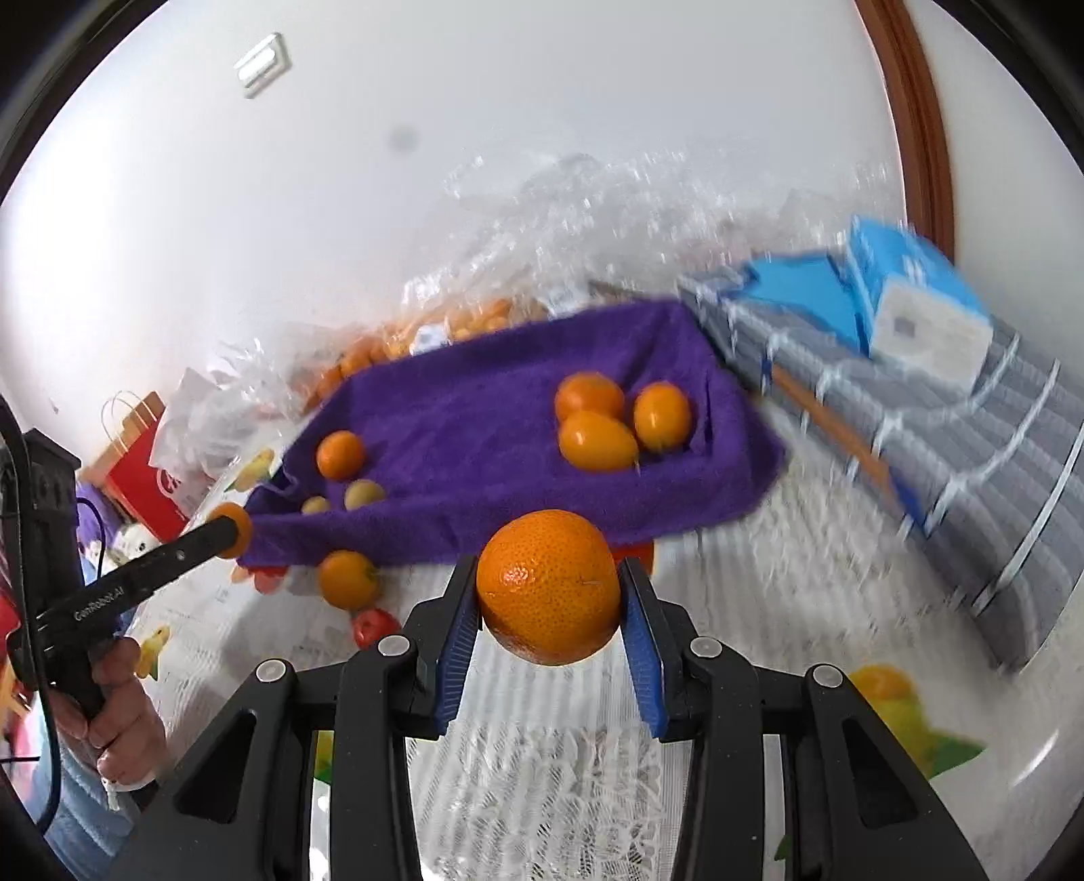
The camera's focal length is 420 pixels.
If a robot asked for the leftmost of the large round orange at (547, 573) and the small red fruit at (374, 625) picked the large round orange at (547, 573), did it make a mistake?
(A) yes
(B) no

(A) yes

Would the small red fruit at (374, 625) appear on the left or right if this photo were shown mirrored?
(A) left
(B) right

(B) right

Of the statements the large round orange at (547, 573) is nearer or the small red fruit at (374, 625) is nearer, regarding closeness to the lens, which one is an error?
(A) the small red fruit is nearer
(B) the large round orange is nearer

(A) the small red fruit is nearer

